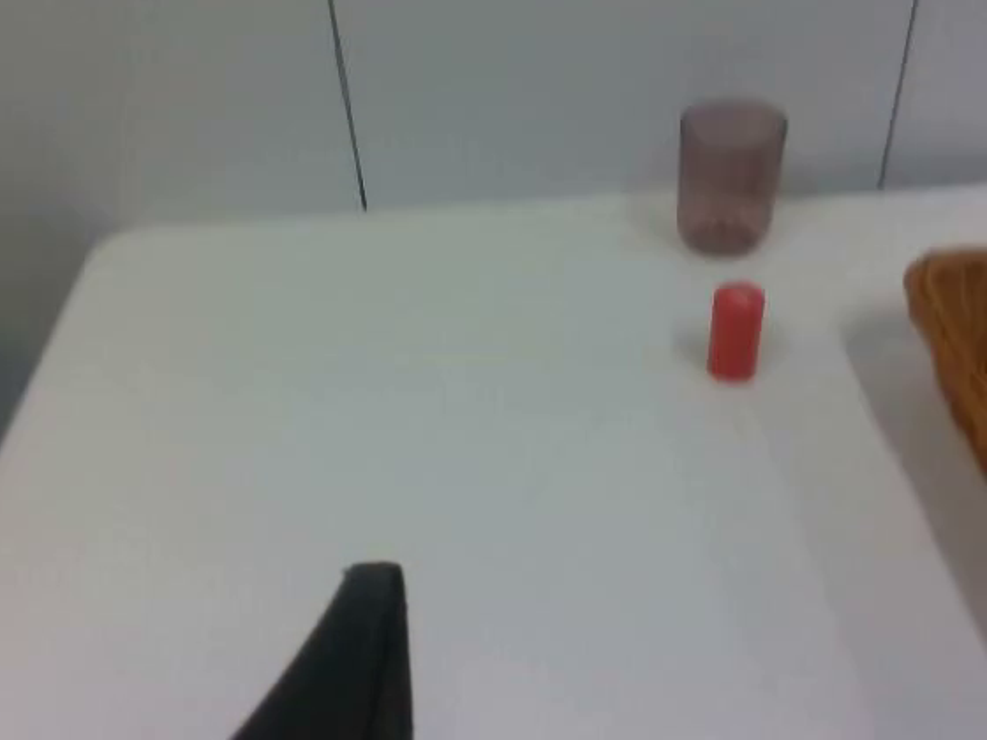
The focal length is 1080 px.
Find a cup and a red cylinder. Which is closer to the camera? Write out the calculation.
Cup: at (732, 177), depth: about 73.9 cm
Red cylinder: at (735, 332), depth: about 65.0 cm
Depths: 65.0 < 73.9
Closer: red cylinder
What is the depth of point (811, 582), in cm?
54.6
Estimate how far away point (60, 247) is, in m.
0.891
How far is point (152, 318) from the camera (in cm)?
78.3
